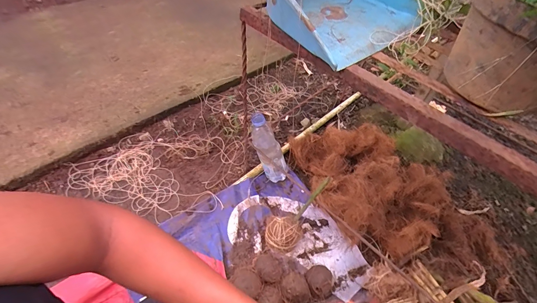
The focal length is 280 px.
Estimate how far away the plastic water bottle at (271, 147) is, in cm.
75.4
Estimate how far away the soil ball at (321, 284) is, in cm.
64.0
